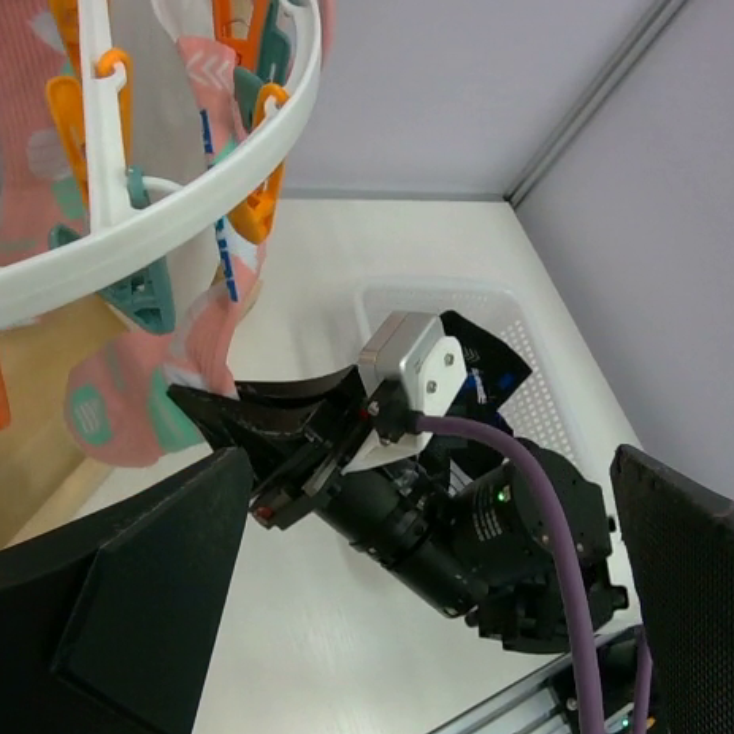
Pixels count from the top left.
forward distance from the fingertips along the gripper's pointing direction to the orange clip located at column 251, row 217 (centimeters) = 12.7
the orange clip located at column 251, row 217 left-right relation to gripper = left
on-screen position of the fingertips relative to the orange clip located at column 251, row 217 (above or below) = below
